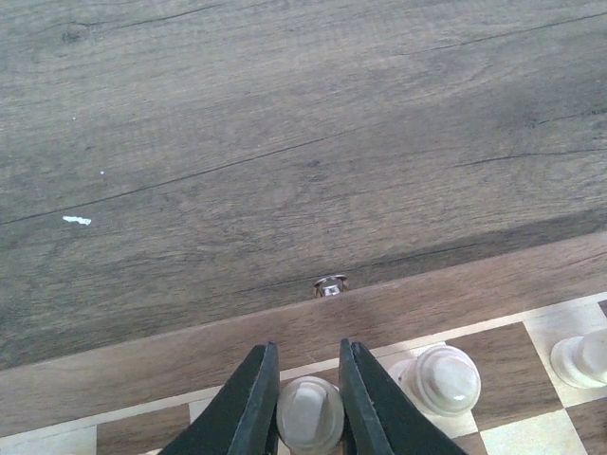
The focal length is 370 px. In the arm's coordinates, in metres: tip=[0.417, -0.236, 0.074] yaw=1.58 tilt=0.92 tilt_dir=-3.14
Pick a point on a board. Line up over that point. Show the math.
Board: pixel (527, 412)
Spot straight below the gripper: (309, 381)
Offset right in the picture ≈ 0.073 m
Offset up in the picture ≈ -0.011 m
Picture right, in the arm's axes = (cos(yaw), sin(yaw)) = (cos(1.58), sin(1.58)) = (-0.009, 1.000)
Picture up, in the arm's axes = (-sin(yaw), cos(yaw)) = (-1.000, -0.009)
Move = offset right × picture right + offset up × picture up = 0.073 × (-0.009, 1.000) + (-0.011) × (-1.000, -0.009) = (0.010, 0.073) m
New position = tip + move = (0.417, -0.236) + (0.010, 0.073) = (0.427, -0.163) m
Length of the move = √(0.010² + 0.073²) = 0.074 m
Already lined up (within 0.02 m)? 0.074 ≥ 0.02, so no
